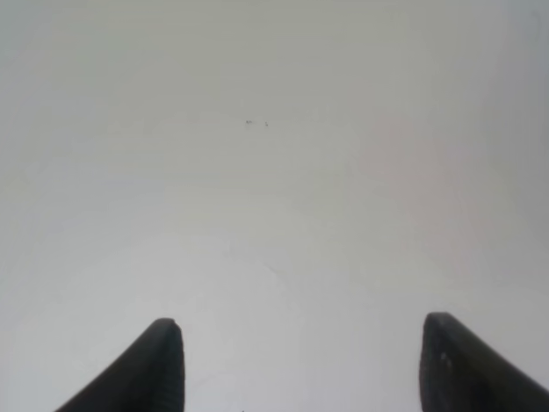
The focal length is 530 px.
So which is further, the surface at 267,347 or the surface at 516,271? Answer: The surface at 267,347
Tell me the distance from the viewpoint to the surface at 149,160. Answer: Approx. 29.6cm
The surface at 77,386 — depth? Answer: Approx. 32.0cm
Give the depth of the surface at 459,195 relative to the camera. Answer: Approx. 24.0cm
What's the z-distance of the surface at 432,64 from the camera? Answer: Approx. 24.0cm
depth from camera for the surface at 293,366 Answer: Approx. 27.3cm
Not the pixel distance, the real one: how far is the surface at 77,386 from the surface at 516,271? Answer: Approx. 24.9cm
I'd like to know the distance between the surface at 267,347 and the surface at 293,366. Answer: Approx. 1.6cm
